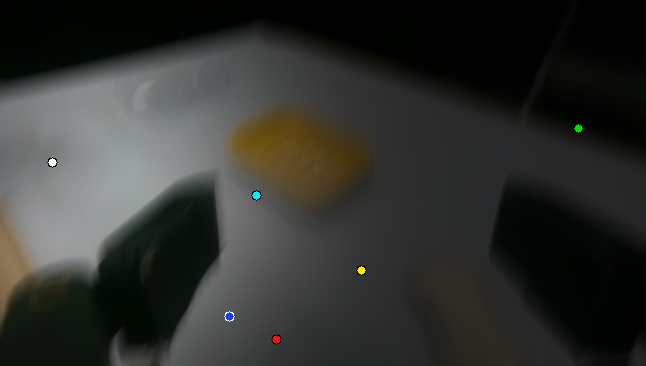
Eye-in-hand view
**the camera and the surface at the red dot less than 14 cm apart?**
no

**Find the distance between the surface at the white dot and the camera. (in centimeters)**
Looks like 34 cm.

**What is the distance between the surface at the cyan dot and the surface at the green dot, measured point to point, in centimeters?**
Just about 200 cm.

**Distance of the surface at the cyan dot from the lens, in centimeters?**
31 cm, roughly.

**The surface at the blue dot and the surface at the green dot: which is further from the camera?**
The surface at the green dot lies farther out.

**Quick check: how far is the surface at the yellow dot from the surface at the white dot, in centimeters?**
Best guess: 33 cm.

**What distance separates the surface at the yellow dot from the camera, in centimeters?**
The depth is 25 cm.

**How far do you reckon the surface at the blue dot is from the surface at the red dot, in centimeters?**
I get 4 cm.

